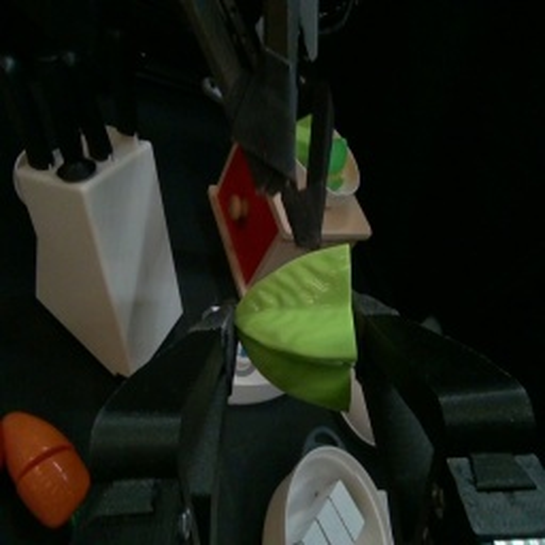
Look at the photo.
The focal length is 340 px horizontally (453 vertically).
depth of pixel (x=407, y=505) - 99 millimetres
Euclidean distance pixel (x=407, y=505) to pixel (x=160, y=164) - 439 millimetres
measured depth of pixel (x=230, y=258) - 418 millimetres
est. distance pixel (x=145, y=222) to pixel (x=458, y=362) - 235 millimetres
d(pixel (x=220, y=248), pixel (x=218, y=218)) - 31 millimetres
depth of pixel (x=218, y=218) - 444 millimetres
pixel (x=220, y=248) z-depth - 438 millimetres
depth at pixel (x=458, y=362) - 84 millimetres
